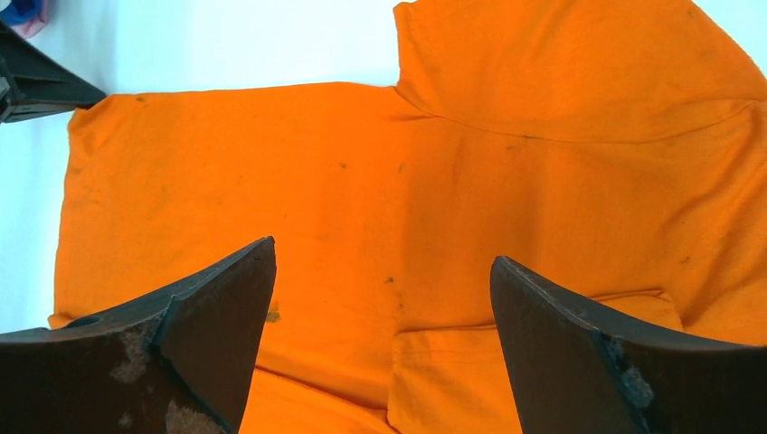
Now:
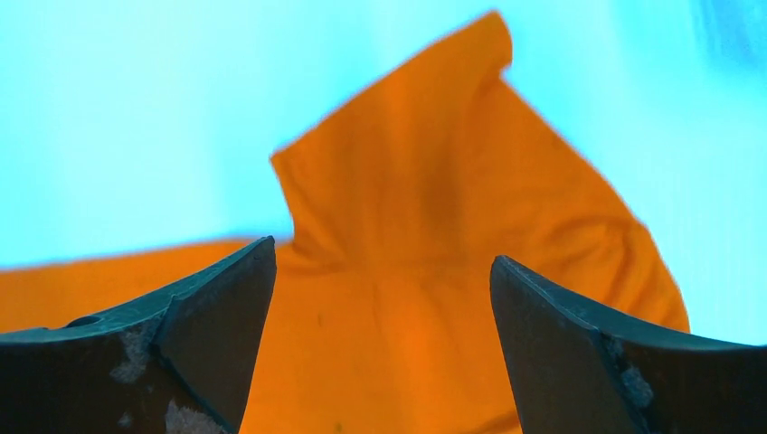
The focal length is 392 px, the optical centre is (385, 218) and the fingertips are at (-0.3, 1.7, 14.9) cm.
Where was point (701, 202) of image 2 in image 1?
out of view
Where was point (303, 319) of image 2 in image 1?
[385, 164]
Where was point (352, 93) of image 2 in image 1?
out of view
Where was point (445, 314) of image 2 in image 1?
[526, 179]
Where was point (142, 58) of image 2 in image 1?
out of view
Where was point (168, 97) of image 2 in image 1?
out of view
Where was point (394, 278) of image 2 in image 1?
[482, 135]
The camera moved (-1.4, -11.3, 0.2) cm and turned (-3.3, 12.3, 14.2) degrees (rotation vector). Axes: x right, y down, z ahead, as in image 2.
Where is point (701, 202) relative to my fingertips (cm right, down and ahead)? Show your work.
In image 1: out of view, so can't triangulate
Estimated depth ≈ 21.9 cm
Right of the camera ≈ 17.9 cm
Down from the camera ≈ -0.9 cm
Offset = (right, down, depth) - fingertips = (17.9, -0.9, 21.9) - (-0.3, 1.7, 14.9) = (18.2, -2.6, 7.0) cm
Between the fingers? no
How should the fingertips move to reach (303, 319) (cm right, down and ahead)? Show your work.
In image 1: (385, 164)
Lens distortion: small
Corrected for the turn = (385, 164) rotated by (3.3, -12.3, -14.2) degrees = (283, 152)
Parallax in y = 152 - 319 = -167 px
Pixels from centre = 152 - 218 = -66 px
Depth = (focal length · move down - pixels from centre · move ahead) / parallax = (392 · (-11.3) - (-66) · 0.2) / (-167) = (-4429.6 - (-13.2)) / (-167) = -4416.4 / (-167) = 26.4 cm
Right of the camera = (x - centre x) · depth / focal length = (303 - 385) · 26.4 / 392 = -5.5 cm
Down from the camera = (y - centre y) · depth / focal length = (319 - 218) · 26.4 / 392 = 6.8 cm
Offset = (right, down, depth) - fingertips = (-5.5, 6.8, 26.4) - (-0.3, 1.7, 14.9) = (-5.2, 5.1, 11.5) cm
Between the fingers? no
